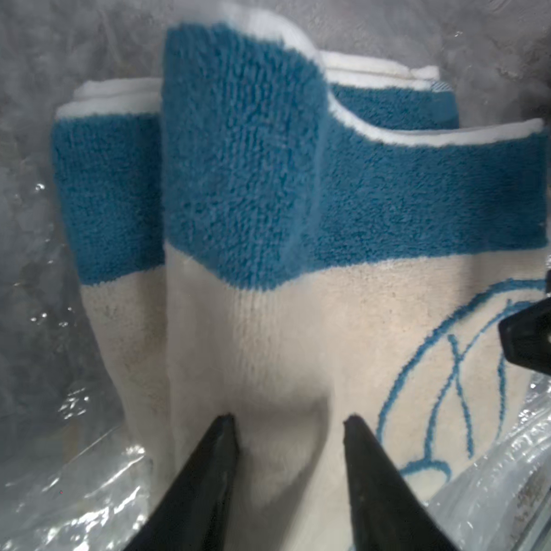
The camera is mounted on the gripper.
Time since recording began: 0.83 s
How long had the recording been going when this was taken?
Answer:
0.83 s
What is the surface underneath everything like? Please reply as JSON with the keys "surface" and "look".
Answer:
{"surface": "clear plastic sheeting", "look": "shiny and wrinkled, over something grey"}
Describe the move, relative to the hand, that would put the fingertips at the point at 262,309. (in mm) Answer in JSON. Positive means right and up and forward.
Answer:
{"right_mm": -9, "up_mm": 38, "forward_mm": 10}
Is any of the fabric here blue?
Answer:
Yes, it has blue bands.
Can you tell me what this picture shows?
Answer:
A close-up of folded cream terry cloth with blue bands, white edges and a blue line design, lying on shiny clear plastic with dark gripper fingers reaching in from the bottom.
